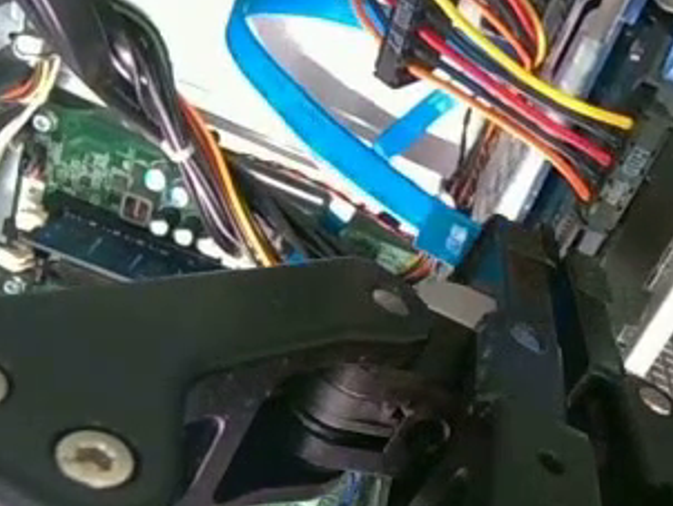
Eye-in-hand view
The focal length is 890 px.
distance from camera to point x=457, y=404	4 inches.
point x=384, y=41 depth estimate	7 inches.
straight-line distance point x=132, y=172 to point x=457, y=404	10 inches.
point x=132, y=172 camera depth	13 inches.
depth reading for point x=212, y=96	13 inches.
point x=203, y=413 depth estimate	4 inches.
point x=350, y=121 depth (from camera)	13 inches.
